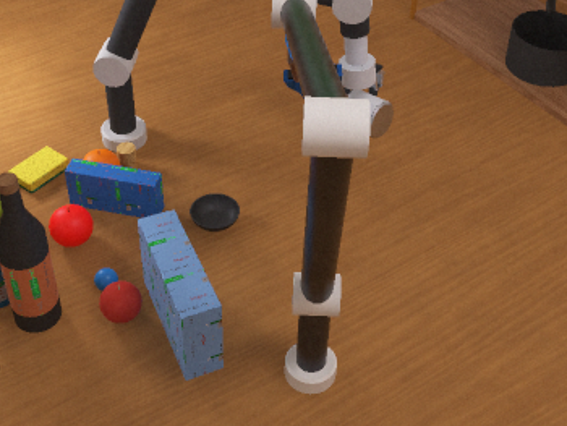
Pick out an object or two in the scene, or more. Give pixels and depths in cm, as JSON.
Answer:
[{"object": "bottle", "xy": [25, 261], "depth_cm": 133.6}, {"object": "sponge", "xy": [39, 169], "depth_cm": 169.3}, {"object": "box", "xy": [182, 293], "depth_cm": 132.0}]

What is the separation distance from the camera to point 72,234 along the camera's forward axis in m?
1.54

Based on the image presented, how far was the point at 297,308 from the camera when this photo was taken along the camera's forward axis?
4.115 feet

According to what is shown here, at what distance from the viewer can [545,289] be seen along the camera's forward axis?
1.55 m

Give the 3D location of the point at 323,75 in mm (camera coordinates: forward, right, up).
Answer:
(988, 45, 155)

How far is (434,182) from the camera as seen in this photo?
173.6 cm

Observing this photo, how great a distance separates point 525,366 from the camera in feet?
4.69

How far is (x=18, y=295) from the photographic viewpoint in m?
1.39

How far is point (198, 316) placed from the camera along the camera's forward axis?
1301 mm

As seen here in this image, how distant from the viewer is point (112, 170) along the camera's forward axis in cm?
160.6

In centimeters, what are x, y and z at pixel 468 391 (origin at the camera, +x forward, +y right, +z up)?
(139.5, 28.7, -27.4)
